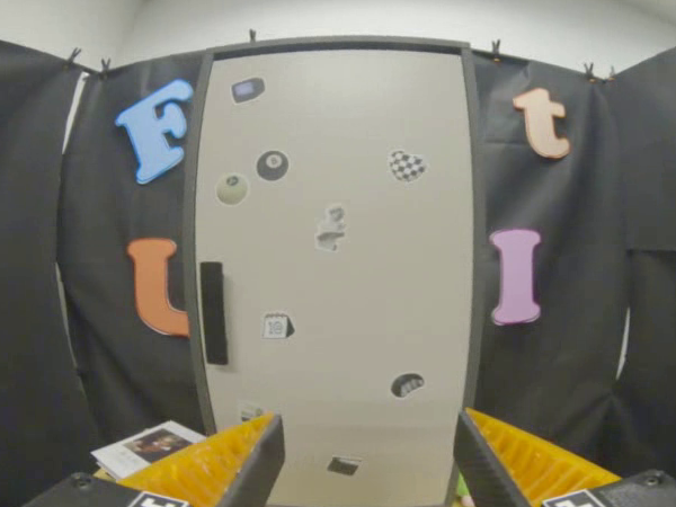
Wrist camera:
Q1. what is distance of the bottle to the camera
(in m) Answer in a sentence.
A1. This photo doesn't show any bottle.

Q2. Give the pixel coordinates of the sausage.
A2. The camera can't see the sausage from here.

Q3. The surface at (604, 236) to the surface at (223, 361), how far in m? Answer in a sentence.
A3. The direct distance between the surface at (604, 236) and the surface at (223, 361) works out to 1.546 metres.

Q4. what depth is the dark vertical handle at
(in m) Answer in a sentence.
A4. The camera's distance to the dark vertical handle comes out to 0.626 metres.

